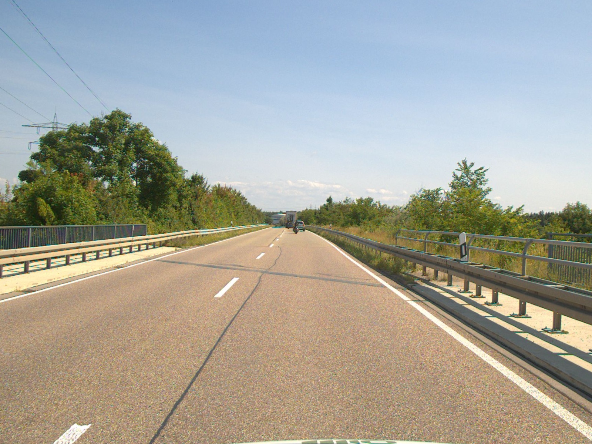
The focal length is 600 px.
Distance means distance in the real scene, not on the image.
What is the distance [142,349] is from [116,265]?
12.8m

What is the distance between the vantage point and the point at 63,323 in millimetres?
8880

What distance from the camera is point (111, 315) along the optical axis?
9.63 meters

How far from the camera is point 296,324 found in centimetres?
887

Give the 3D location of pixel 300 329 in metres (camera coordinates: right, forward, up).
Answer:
(0.06, 8.53, -1.46)

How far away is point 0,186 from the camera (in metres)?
28.7

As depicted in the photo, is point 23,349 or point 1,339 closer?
point 23,349

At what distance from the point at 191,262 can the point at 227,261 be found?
133cm

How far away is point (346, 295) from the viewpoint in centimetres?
1257

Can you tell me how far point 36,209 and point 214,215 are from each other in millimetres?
45094

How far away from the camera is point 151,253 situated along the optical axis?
25799 mm

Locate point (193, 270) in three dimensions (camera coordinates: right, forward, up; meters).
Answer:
(-3.19, 18.69, -1.44)

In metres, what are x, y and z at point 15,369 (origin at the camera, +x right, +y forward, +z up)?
(-2.81, 6.12, -1.41)

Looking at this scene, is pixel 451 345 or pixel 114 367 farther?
pixel 451 345

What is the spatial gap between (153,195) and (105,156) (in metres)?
7.14

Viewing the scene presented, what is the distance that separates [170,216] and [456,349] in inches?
1637

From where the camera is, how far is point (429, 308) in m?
10.6

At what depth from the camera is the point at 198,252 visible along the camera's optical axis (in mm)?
29070

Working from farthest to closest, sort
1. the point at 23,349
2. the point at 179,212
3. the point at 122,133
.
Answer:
the point at 179,212 > the point at 122,133 > the point at 23,349

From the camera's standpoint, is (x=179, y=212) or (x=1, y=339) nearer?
(x=1, y=339)

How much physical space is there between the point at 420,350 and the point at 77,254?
12914 millimetres

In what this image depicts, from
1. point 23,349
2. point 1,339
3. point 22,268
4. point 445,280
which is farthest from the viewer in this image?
point 22,268

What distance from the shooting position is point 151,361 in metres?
6.54
